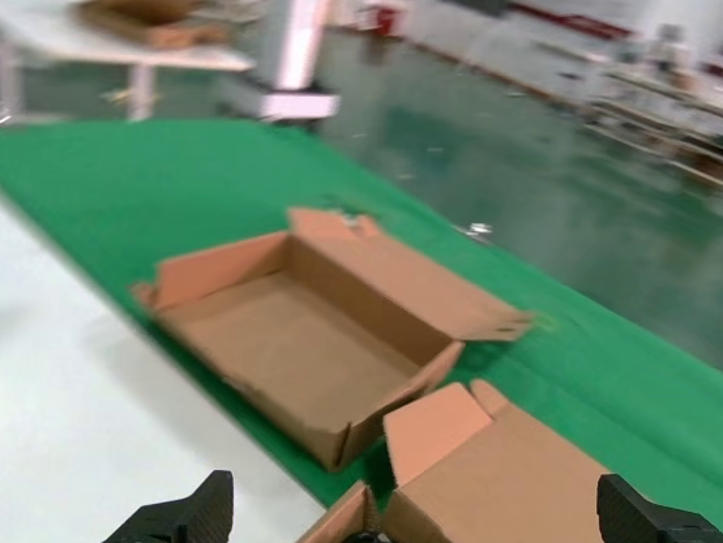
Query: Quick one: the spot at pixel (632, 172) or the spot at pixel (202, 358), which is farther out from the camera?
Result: Between the spot at pixel (202, 358) and the spot at pixel (632, 172), the more distant from the lens is the spot at pixel (632, 172).
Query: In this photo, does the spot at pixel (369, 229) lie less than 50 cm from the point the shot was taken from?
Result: Nope.
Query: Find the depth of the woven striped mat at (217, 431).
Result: I can't tell, because I don't see any woven striped mat.
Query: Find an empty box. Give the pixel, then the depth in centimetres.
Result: (292, 343), 51.0 cm
